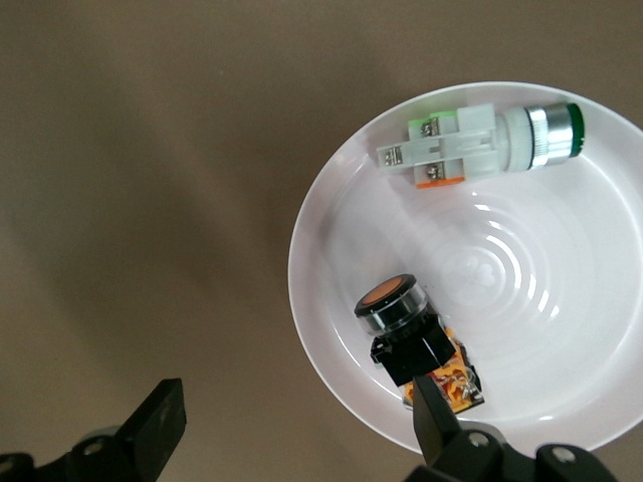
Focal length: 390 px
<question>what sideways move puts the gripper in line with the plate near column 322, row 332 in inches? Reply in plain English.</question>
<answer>0.4in to the right, roughly.</answer>
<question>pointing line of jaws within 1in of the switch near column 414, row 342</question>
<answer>no</answer>
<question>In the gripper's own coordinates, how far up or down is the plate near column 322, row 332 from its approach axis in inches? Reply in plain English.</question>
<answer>Approximately 0.2in up.</answer>
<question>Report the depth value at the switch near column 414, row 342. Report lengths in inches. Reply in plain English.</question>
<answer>It's about 7.2in away.</answer>
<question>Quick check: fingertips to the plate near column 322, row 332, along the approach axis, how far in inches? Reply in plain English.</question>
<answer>Approximately 2.0in.</answer>
